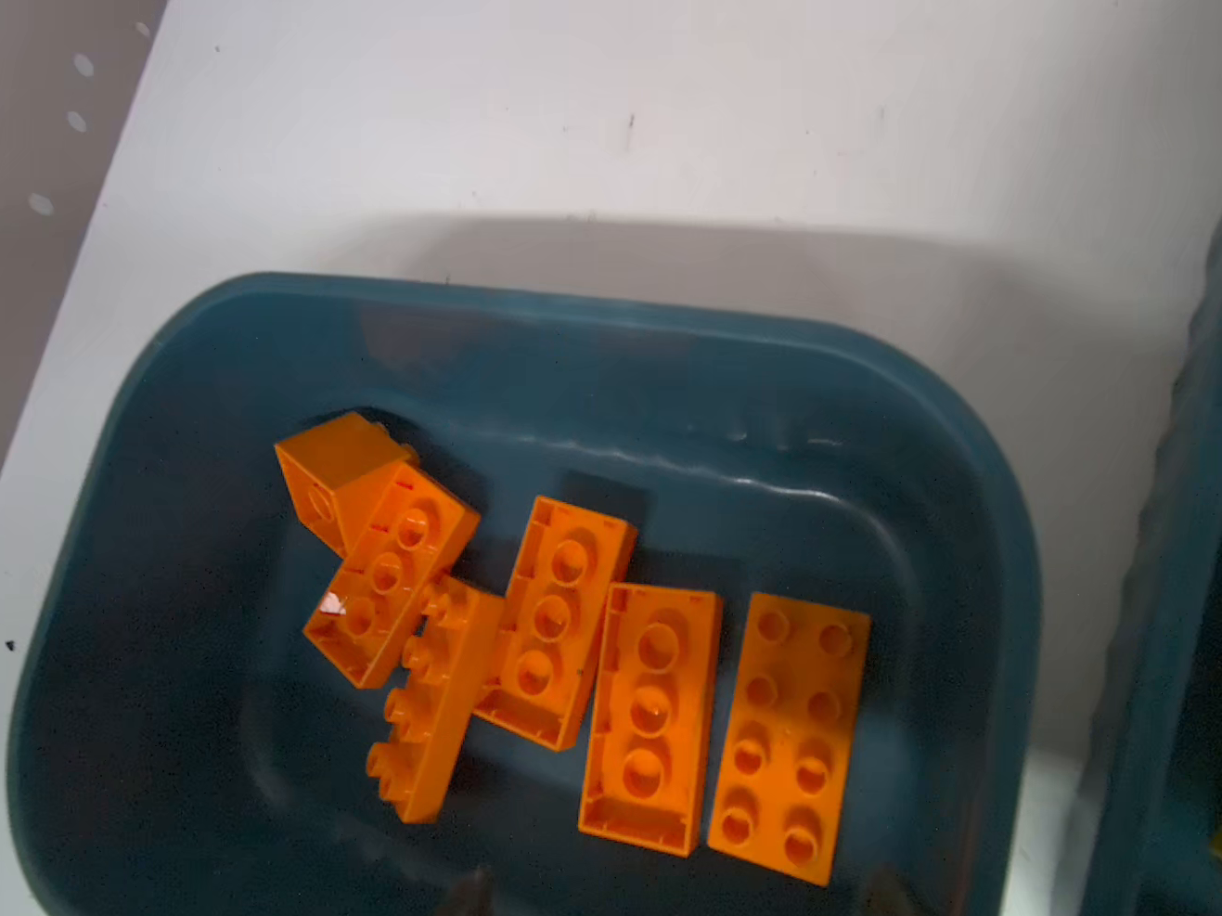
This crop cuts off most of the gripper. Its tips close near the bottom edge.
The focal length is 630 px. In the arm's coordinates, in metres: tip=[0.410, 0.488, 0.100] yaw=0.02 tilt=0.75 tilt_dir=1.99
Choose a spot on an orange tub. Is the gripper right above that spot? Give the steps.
Orange tub: at (115, 539)
Spot straight below the gripper: (773, 816)
Error right in the image ≈ -0.183 m
Error up in the image ≈ 0.072 m
Image right, in the arm's axes = (cos(yaw), sin(yaw)) = (cos(0.02), sin(0.02)) = (1.000, 0.020)
Image up, in the arm's axes = (-sin(yaw), cos(yaw)) = (-0.020, 1.000)
Move = error right × image right + error up × image up = -0.183 × (1.000, 0.020) + 0.072 × (-0.020, 1.000) = (-0.184, 0.068) m
Goal = tip + move = (0.410, 0.488) + (-0.184, 0.068) = (0.226, 0.556) m
Distance to move = √((-0.184)² + 0.068²) = 0.196 m
Lined up (within 0.02 m)? 0.196 ≥ 0.02, so no
